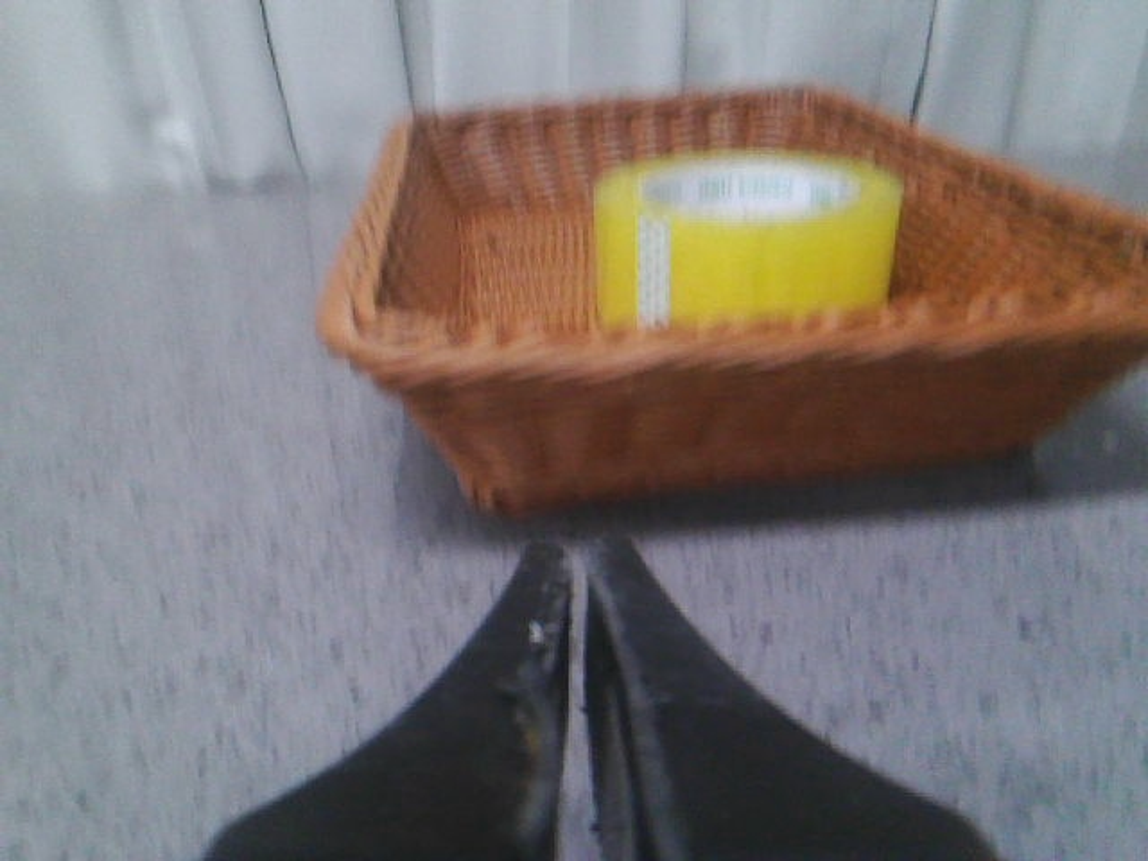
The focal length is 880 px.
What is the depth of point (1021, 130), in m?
0.662
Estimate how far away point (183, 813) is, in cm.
17.1
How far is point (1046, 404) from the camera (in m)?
0.236
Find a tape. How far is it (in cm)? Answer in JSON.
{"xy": [748, 239], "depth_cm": 27.9}
